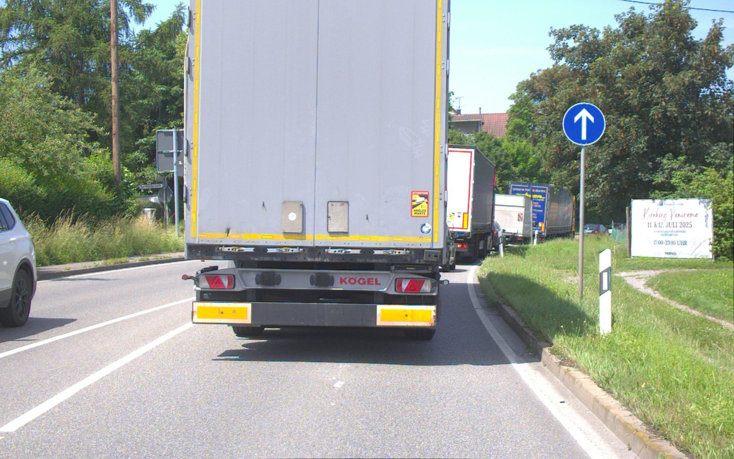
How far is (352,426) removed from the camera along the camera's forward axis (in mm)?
9344

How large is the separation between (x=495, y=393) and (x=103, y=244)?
24.4 m

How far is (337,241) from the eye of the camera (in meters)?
12.6

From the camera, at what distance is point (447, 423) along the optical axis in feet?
31.2

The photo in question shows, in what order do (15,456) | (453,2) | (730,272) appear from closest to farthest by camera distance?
(15,456) → (453,2) → (730,272)

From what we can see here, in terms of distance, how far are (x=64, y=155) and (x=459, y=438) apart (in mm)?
26298

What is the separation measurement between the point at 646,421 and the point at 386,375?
12.4 ft

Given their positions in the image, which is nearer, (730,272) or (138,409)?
(138,409)

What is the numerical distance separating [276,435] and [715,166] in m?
36.0

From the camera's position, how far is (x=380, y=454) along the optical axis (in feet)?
26.9

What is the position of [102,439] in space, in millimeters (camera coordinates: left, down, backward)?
(1728, 1406, -8628)

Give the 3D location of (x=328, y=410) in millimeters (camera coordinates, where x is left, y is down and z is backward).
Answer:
(269, 1401, -9951)

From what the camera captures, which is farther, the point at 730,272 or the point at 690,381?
the point at 730,272

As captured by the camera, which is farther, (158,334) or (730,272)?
(730,272)

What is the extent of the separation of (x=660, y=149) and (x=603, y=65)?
338 cm

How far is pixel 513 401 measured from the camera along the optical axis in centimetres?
1055

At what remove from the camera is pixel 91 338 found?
15.0m

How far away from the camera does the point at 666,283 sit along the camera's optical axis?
98.1ft

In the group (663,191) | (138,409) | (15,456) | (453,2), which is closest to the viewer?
(15,456)

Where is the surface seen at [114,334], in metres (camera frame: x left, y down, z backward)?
(2.97, 1.29, -15.51)

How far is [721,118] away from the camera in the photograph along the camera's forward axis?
42.9 meters

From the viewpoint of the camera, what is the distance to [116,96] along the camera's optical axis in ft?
158

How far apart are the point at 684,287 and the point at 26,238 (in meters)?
16.2
